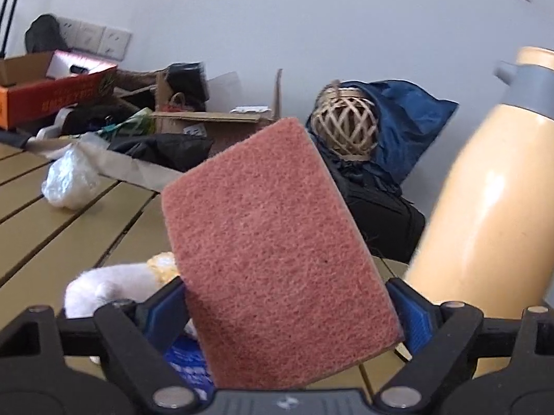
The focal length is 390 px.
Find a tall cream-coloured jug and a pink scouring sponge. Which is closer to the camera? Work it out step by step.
Tall cream-coloured jug: pixel (512, 208), depth ≈ 27.9 cm
Pink scouring sponge: pixel (272, 260), depth ≈ 12.0 cm
Compare the depths: 12.0 < 27.9
Closer to the camera: pink scouring sponge
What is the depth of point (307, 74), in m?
1.094
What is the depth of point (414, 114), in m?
0.976
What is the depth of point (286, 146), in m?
0.133
